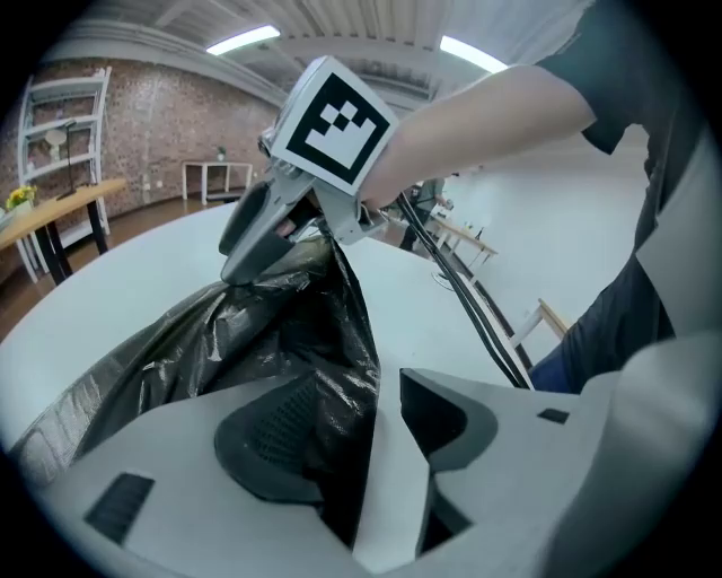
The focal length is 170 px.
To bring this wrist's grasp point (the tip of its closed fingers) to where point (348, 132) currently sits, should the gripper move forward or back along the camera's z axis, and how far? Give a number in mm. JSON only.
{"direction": "back", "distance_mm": 22}

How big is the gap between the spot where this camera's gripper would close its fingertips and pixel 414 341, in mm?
83

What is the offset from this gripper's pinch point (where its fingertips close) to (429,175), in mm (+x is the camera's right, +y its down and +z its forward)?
(57, -153, 22)

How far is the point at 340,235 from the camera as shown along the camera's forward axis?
0.506ft

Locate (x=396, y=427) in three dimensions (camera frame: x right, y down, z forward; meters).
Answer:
(0.027, 0.101, 0.098)

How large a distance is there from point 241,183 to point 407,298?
5.33m

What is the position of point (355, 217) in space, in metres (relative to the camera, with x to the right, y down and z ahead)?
(-0.002, -0.059, 0.143)

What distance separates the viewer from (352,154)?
0.323 ft

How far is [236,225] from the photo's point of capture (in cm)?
16.1

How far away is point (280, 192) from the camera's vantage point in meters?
0.11

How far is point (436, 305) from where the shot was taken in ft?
0.80

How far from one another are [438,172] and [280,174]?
13.2 cm

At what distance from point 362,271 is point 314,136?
18.9cm

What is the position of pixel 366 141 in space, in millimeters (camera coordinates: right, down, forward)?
(6, -98, 96)

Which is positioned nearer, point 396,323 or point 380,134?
point 380,134

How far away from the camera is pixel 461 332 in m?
0.21

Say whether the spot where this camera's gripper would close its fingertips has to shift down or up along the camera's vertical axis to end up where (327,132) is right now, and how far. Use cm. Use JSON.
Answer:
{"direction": "up", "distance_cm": 14.8}

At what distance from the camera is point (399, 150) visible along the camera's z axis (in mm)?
111

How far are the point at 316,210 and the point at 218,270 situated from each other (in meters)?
0.14

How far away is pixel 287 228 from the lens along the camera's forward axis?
130mm

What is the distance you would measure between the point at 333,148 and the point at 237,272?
123 mm

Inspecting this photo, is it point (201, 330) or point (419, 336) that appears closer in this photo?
point (201, 330)

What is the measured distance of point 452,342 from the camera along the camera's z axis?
18.9 cm

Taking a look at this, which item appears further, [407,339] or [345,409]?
[407,339]

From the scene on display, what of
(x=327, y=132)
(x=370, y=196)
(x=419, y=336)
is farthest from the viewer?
(x=419, y=336)

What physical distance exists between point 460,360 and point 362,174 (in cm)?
21.0

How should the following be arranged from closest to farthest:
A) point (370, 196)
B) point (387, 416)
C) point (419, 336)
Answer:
point (387, 416), point (370, 196), point (419, 336)
